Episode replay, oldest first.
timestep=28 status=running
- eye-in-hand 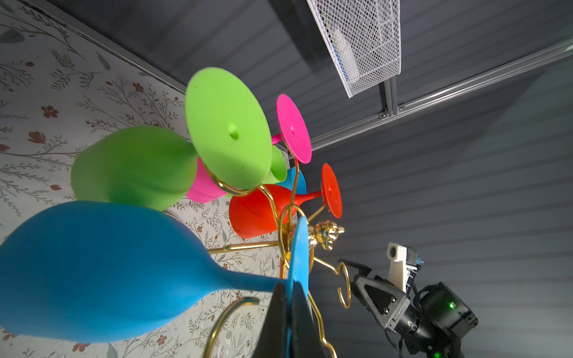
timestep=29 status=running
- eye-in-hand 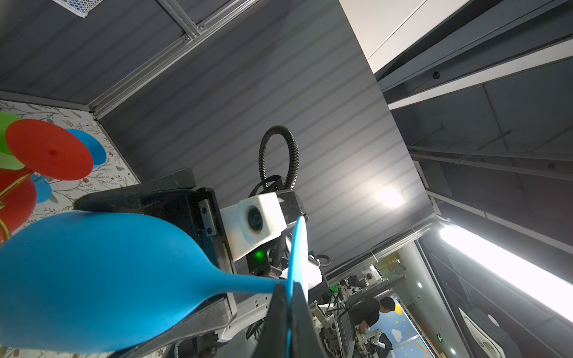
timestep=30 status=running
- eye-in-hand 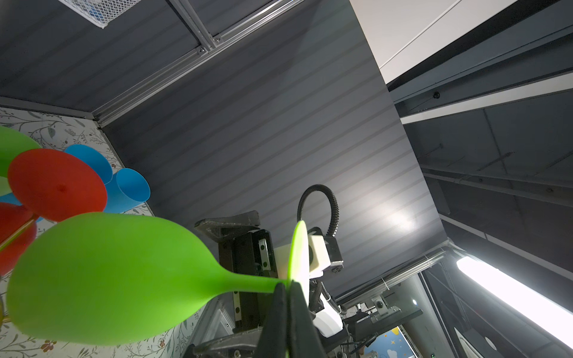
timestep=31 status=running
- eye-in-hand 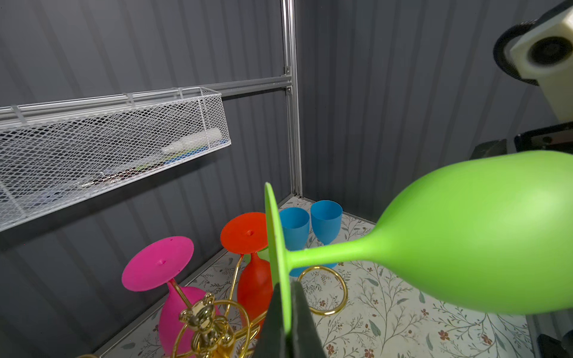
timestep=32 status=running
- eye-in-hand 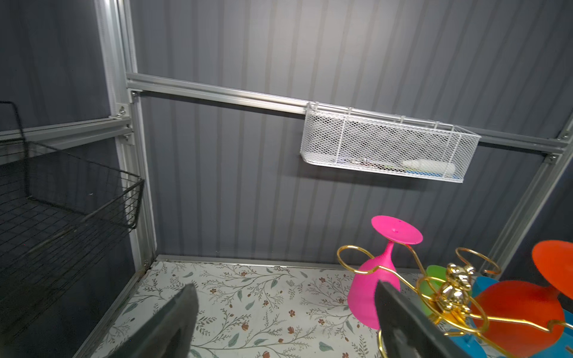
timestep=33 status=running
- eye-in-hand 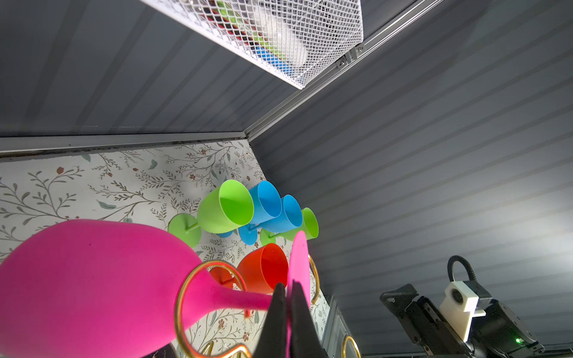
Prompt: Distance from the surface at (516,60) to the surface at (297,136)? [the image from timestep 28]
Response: Around 835 millimeters.

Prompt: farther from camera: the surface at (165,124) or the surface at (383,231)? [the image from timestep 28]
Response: I think the surface at (383,231).

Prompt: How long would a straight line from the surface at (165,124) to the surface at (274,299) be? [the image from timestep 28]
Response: My estimate is 456 millimeters.

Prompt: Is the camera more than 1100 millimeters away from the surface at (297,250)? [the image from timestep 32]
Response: no

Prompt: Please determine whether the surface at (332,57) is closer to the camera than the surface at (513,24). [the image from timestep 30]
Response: yes

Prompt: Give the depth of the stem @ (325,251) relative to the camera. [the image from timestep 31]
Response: Its depth is about 92 millimeters.

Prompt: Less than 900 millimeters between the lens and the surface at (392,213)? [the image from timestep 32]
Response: yes

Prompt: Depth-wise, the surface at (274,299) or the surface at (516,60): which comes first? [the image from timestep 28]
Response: The surface at (274,299) sits closer.

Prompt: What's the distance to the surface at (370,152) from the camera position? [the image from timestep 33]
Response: Somewhere near 682 millimeters.

